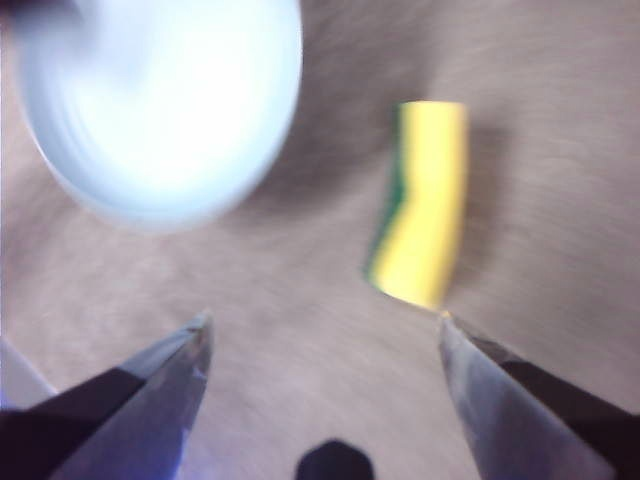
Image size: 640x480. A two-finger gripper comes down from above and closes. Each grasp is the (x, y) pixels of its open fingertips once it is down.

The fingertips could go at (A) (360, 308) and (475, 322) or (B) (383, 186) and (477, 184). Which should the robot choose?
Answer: B

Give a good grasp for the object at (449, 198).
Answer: [[374, 214], [483, 215]]

